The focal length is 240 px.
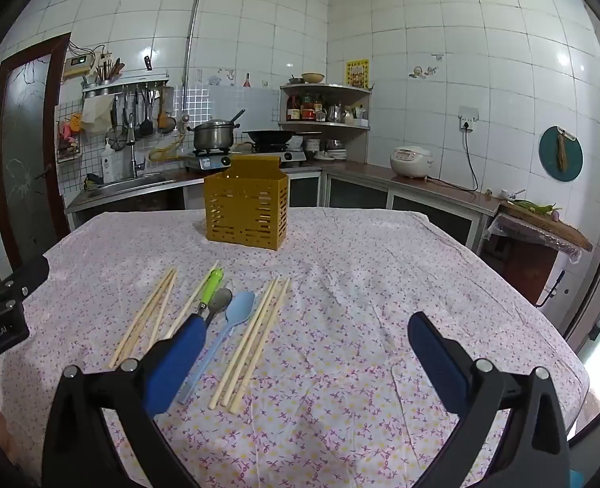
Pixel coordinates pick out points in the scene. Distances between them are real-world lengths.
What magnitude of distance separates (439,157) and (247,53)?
1.642 m

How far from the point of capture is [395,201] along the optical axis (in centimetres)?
123.4

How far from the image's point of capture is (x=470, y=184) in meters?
1.321

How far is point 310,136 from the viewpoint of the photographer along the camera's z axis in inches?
78.36

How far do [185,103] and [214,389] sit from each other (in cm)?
170.8

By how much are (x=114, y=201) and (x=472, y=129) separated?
2080mm

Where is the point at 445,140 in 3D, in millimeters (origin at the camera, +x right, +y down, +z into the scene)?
(1005, -719, 1368)

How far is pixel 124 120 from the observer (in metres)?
1.088

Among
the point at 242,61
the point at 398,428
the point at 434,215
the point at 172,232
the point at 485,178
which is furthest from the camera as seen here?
the point at 242,61

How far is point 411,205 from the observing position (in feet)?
3.840

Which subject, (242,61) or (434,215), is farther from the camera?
(242,61)

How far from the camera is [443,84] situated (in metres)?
1.216

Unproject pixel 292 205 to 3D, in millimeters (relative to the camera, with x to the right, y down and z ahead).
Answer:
(-47, -246, 1552)

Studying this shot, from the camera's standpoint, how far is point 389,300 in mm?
327

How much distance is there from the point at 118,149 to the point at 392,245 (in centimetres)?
161.0

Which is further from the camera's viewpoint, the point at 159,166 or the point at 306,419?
the point at 159,166

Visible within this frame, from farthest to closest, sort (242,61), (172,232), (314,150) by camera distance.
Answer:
(314,150) > (242,61) > (172,232)

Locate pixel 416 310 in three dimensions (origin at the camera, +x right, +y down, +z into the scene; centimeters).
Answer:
(16.2, 9.3, 30.7)

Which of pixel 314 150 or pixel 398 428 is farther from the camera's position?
pixel 314 150

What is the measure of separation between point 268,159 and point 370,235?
0.277 m

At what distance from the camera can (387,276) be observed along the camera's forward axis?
381mm

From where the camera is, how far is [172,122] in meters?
1.297

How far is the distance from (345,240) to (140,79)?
1552 millimetres
